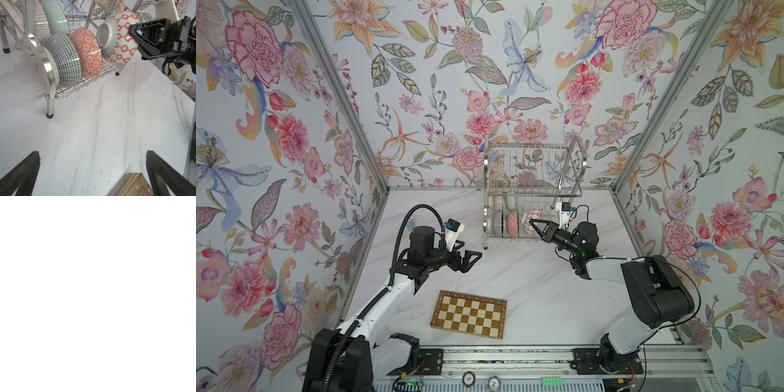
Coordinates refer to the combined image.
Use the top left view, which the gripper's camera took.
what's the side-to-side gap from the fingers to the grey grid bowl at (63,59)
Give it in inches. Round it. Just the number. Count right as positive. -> -2
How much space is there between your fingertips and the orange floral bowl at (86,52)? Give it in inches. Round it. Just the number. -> 8
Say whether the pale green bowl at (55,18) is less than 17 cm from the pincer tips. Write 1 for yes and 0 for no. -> 0
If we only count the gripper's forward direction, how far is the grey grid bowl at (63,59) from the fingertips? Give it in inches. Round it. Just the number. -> 6
